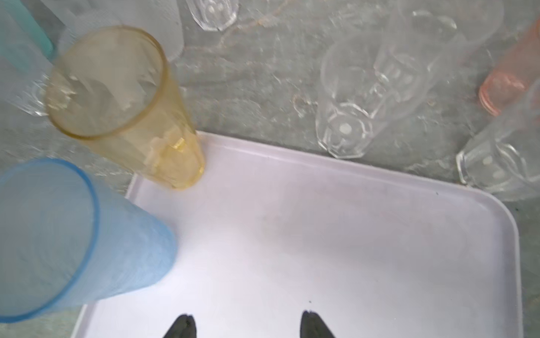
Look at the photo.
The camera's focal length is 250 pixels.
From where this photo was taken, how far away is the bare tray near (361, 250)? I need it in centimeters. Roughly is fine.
Roughly 25 centimeters.
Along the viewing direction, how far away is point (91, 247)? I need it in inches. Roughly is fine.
It's roughly 5 inches from the lens.
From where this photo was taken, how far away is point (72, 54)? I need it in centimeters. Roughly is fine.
Roughly 17 centimeters from the viewpoint.
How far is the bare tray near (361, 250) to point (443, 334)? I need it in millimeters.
Somewhere around 90 millimeters.
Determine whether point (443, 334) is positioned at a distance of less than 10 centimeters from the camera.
no
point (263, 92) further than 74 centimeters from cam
no
